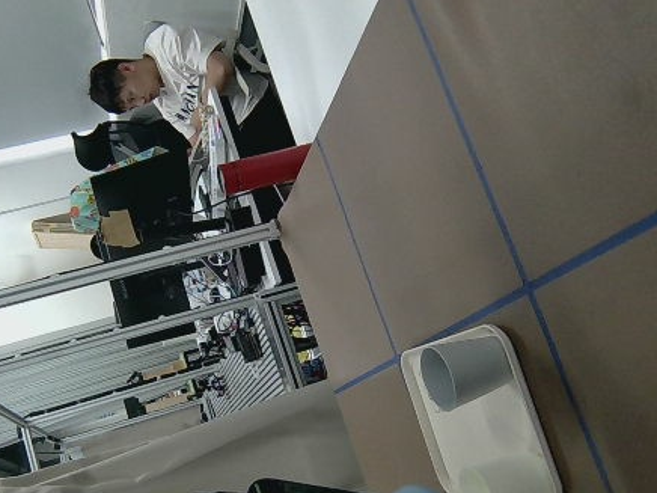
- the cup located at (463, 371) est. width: 6.4 centimetres
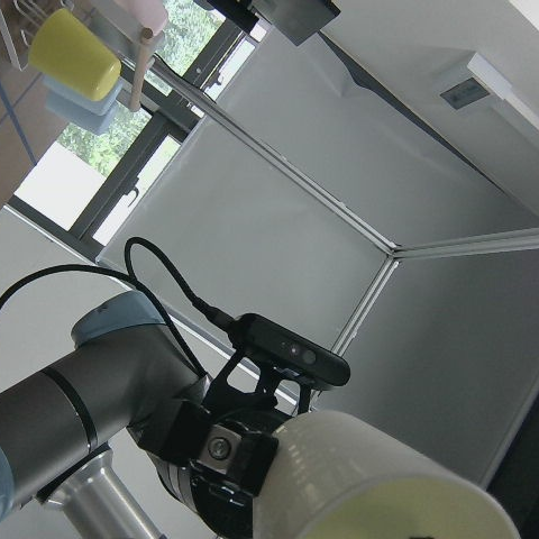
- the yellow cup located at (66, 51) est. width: 6.4 centimetres
